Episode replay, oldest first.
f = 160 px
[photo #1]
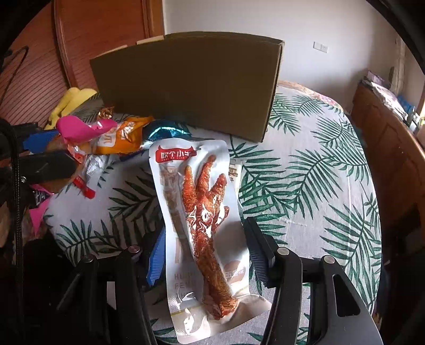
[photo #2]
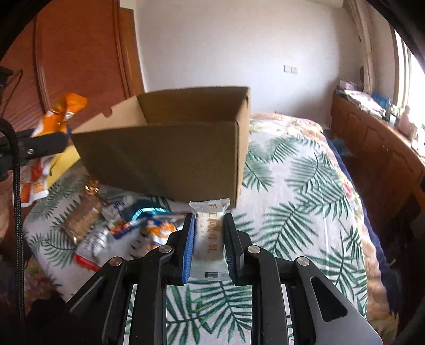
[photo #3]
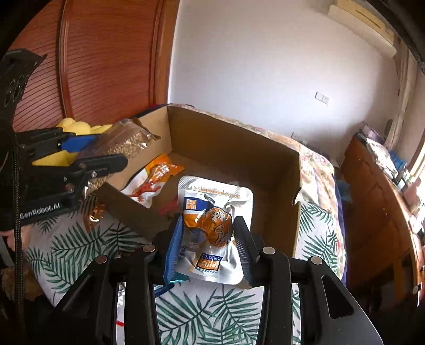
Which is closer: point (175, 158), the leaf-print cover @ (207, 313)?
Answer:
the leaf-print cover @ (207, 313)
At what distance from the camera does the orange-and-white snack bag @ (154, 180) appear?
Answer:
roughly 31.6 cm
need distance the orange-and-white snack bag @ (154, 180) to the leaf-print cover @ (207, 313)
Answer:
roughly 25.8 cm
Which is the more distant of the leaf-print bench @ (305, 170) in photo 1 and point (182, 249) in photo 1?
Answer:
the leaf-print bench @ (305, 170) in photo 1
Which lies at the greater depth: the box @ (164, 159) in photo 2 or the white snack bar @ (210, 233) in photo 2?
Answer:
the box
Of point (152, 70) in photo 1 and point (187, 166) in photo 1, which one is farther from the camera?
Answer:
point (152, 70) in photo 1
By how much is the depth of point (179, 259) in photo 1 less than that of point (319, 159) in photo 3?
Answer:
94.0 cm
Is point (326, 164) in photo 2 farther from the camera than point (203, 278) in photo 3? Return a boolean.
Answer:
true
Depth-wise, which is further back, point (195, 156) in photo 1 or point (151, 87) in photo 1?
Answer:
point (151, 87) in photo 1
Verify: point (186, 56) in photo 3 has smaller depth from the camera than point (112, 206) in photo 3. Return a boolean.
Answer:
false
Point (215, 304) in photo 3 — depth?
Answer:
roughly 18.1 cm
